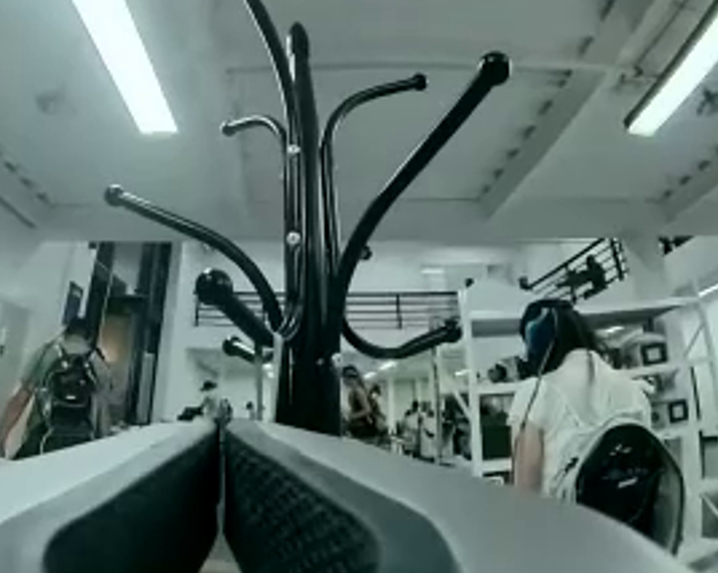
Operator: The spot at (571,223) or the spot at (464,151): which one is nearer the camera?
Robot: The spot at (464,151) sits closer.
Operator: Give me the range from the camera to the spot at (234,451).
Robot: The camera is 0.10 m from the spot at (234,451).
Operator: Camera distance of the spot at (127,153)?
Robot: I'd say 2.24 m.
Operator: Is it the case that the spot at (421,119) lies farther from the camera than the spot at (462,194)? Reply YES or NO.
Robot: NO
